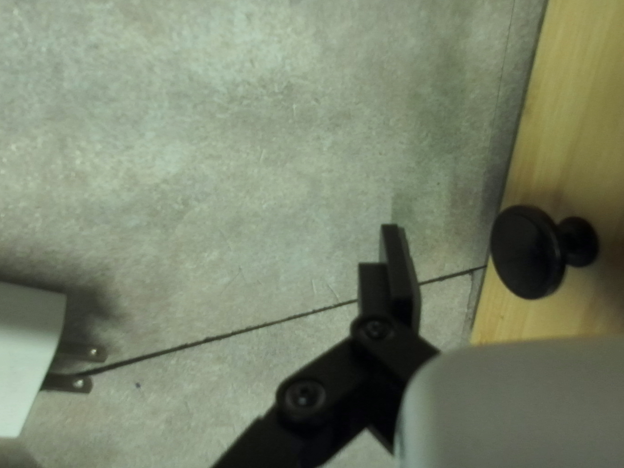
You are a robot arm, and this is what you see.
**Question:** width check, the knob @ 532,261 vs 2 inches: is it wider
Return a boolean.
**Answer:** False

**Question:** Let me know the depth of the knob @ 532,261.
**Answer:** About 16.7 centimeters

